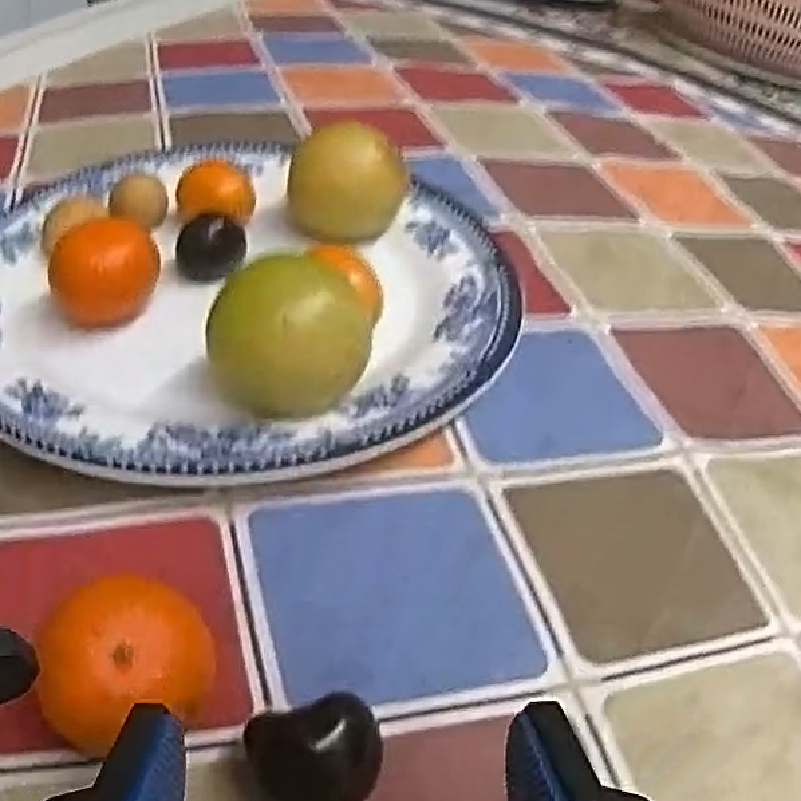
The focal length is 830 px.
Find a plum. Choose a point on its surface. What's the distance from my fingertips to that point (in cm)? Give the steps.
Where the fingertips would meet: pixel (351, 729), depth ≈ 12.9 cm
Plum: pixel (314, 754), depth ≈ 16.4 cm
Ahead = object depth - fingertip depth = 16.4 - 12.9 = 3.5 cm
Right of the fingertips ≈ -0.7 cm
Down from the fingertips ≈ 1.5 cm
Distance = √(ahead² + right² + down²) = √(3.5² + (-0.7)² + 1.5²) = 3.9 cm
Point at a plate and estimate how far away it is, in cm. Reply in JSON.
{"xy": [466, 381], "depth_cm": 25.7}
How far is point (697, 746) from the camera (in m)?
0.19
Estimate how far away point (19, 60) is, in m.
0.50
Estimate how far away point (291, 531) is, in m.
0.23
